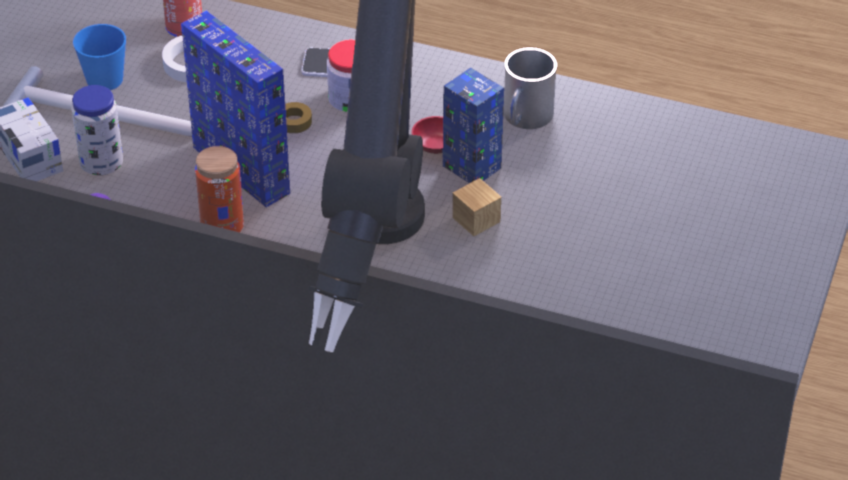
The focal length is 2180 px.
Input: What's the depth of the cube at (476, 207) in this frame? [cm]
Output: 345 centimetres
Input: Tell me the distance from the viewpoint to the jar at (97, 130). [cm]
Output: 351 centimetres
Input: Depth to the box at (472, 126), please. [cm]
Output: 348 centimetres
Input: Find the distance between the spot at pixel (790, 252) and the camera. [cm]
Output: 346 centimetres
